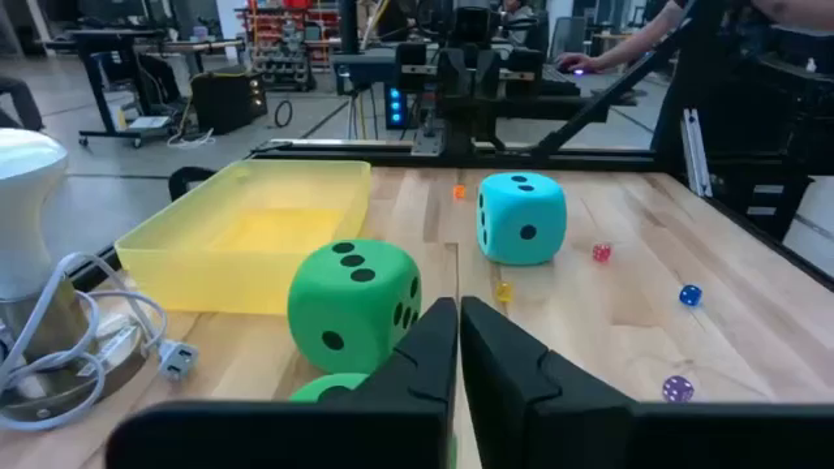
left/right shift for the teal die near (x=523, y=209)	Right 8.9 centimetres
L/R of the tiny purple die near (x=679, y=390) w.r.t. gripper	Right
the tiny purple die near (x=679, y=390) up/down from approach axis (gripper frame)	Down 14.3 centimetres
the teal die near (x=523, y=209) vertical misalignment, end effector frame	Down 5.8 centimetres
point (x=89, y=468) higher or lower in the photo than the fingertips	Lower
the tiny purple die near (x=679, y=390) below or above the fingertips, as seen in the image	Below
